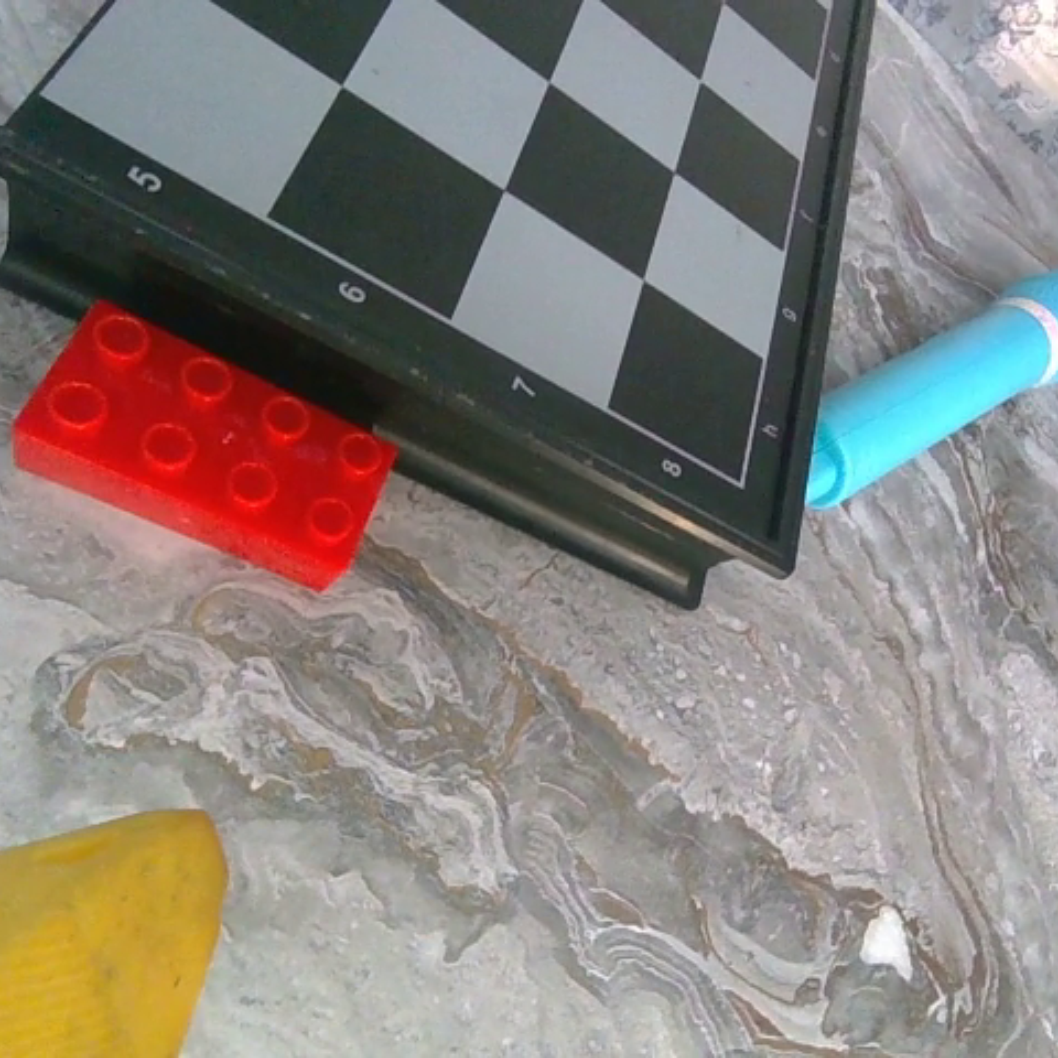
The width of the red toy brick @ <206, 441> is 0.034 m.
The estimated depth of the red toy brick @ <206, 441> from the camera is 0.167 m.
